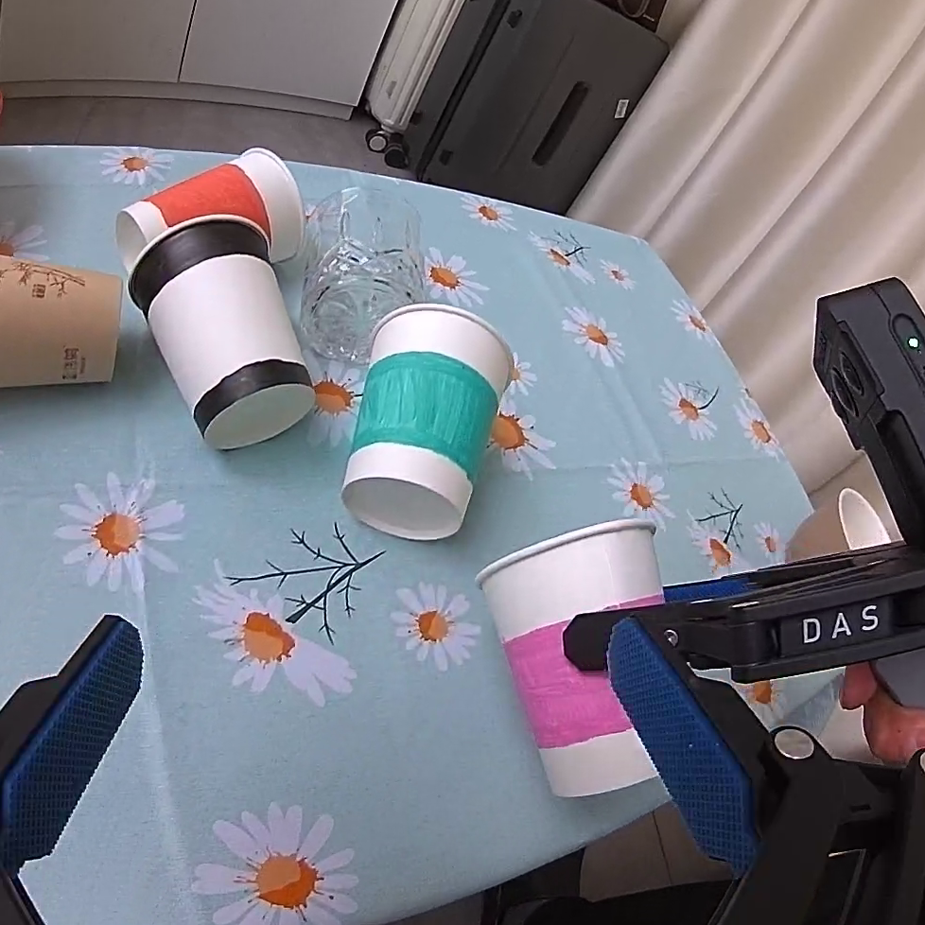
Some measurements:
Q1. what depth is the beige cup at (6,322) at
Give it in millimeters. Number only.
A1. 202

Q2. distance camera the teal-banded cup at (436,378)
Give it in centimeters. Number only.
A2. 25.0

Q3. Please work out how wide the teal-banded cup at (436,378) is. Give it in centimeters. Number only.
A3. 5.8

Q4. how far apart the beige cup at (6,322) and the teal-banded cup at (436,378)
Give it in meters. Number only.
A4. 0.187

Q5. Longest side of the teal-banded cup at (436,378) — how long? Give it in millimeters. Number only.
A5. 109

